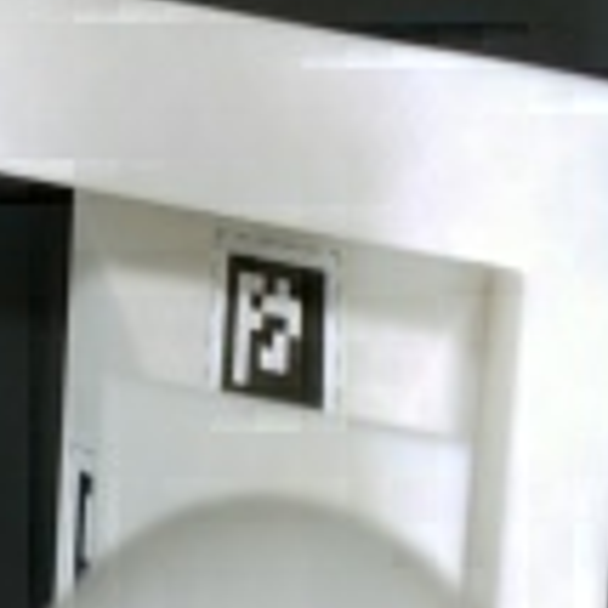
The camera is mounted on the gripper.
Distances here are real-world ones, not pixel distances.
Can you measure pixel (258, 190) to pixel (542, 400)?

57 millimeters.

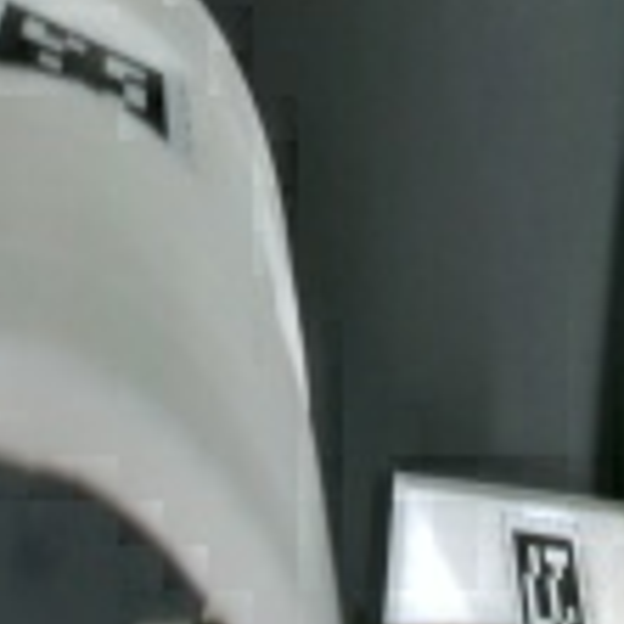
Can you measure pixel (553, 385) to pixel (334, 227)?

78 millimeters.

